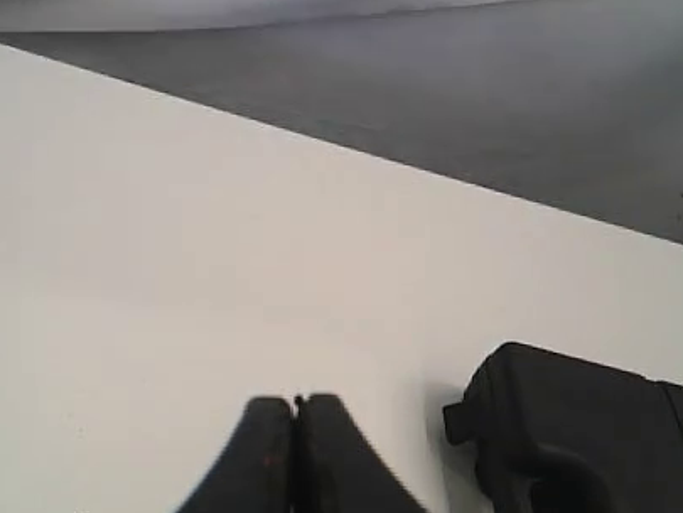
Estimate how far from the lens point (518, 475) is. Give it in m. Around 0.463 m
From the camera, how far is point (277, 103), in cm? Around 97.5 cm
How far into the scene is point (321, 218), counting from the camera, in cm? Around 62.0 cm
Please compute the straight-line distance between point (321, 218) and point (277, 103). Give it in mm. Around 391 mm
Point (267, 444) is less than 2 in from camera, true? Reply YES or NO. NO
